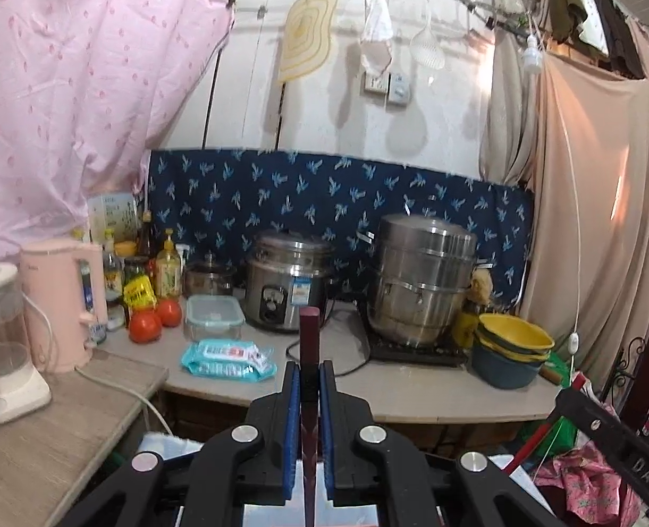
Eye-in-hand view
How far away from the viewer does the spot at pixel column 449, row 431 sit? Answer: It's 75.4 cm away.
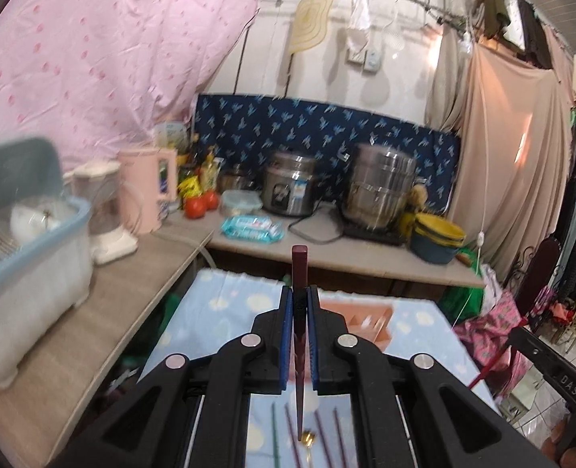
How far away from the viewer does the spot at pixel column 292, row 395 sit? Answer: It's 34.2 cm away.
